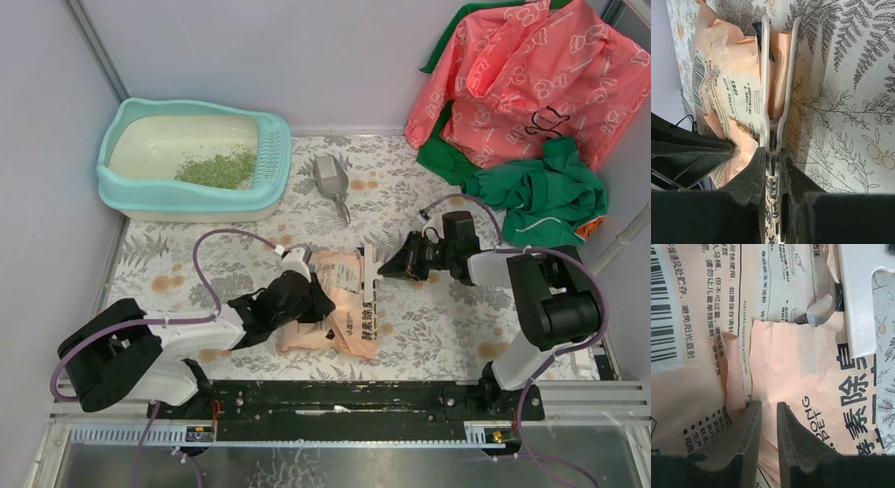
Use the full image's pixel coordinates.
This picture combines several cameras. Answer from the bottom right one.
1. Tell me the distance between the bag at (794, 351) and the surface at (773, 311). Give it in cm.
2.7 cm
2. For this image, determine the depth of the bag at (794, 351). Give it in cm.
16.0 cm
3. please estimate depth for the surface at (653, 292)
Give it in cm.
9.6 cm
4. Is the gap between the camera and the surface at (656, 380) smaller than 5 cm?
no
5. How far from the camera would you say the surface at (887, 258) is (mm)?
175 mm
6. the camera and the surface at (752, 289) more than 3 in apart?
yes
